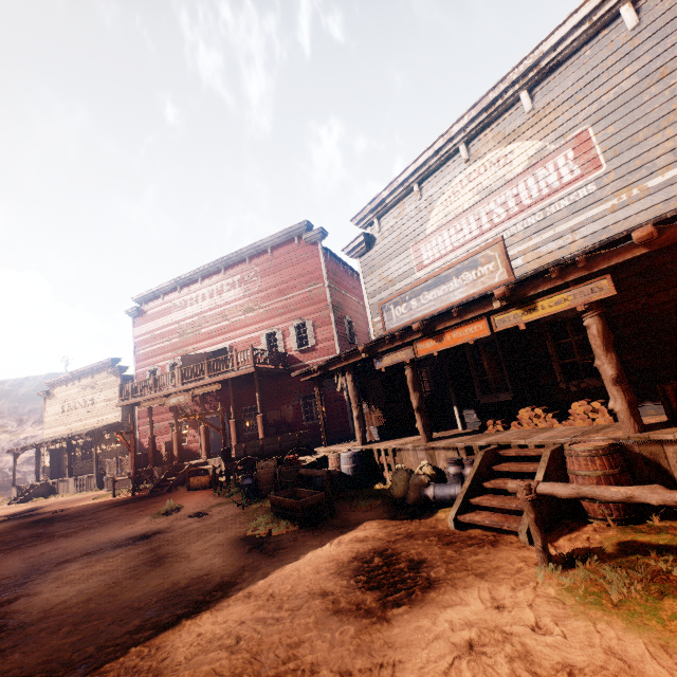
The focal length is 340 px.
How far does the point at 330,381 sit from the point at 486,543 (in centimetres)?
1320

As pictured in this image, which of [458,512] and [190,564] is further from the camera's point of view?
[190,564]

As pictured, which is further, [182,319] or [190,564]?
[182,319]

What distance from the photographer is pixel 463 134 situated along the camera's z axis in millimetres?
8906

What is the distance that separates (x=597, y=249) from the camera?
5098 millimetres

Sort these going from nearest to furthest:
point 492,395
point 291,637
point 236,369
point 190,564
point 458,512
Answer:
point 291,637 < point 458,512 < point 190,564 < point 492,395 < point 236,369

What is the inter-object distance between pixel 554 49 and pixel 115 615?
12.6 metres

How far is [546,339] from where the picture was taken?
24.6 ft

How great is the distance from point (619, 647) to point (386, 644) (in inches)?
70.6

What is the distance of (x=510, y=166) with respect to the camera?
813 centimetres

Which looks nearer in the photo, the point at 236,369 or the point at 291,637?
the point at 291,637

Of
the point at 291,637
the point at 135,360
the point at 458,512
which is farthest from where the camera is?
the point at 135,360

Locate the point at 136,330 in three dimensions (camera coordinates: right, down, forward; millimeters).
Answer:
(-14743, -580, 24766)

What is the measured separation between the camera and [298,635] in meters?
3.36

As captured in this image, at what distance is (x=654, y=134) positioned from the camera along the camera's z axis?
19.8ft

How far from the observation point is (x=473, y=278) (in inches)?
267

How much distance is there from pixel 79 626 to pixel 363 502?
494 cm

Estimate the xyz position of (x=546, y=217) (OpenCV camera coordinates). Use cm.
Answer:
(461, -268, 750)

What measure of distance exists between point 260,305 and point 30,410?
7102 centimetres

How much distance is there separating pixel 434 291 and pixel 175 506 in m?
10.2

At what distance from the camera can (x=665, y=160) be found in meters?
5.92

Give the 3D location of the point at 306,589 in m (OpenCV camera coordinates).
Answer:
(-0.40, 3.15, 4.24)

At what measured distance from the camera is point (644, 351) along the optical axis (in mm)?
6180
